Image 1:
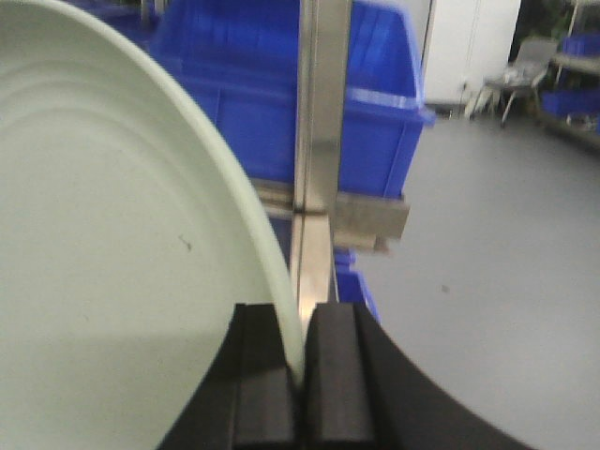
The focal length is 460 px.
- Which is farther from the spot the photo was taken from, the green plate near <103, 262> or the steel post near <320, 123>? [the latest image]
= steel post
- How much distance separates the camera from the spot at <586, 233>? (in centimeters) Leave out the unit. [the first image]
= 223.6
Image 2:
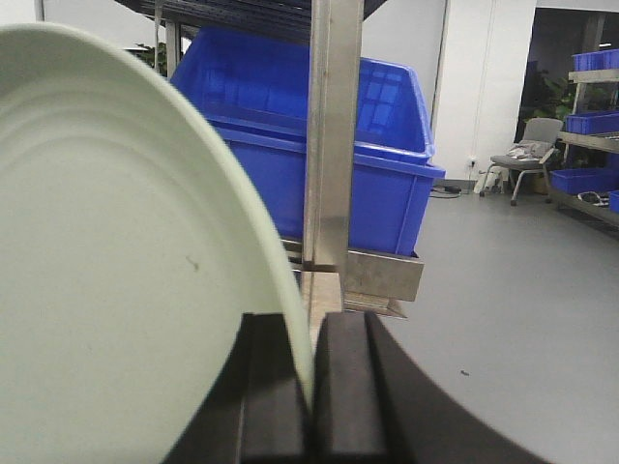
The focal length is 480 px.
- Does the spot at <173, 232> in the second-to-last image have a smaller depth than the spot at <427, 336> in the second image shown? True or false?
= true
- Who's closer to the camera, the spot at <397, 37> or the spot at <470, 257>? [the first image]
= spot at <397, 37>
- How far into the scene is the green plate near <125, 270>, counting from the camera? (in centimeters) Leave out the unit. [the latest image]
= 15.1
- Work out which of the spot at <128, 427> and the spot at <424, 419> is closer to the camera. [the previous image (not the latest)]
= spot at <424, 419>
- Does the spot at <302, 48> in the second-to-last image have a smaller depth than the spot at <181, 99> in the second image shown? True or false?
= false
